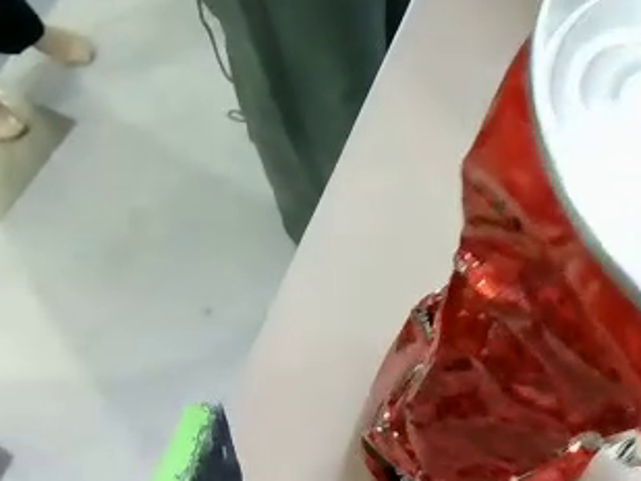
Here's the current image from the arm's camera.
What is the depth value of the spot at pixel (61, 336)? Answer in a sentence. The spot at pixel (61, 336) appears at a camera distance of 1.178 m.
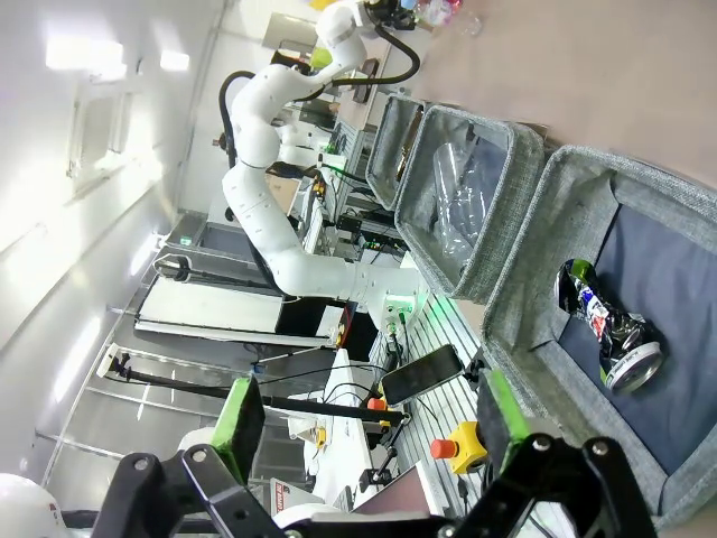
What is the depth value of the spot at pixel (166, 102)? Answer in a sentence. The spot at pixel (166, 102) appears at a camera distance of 3.800 m.
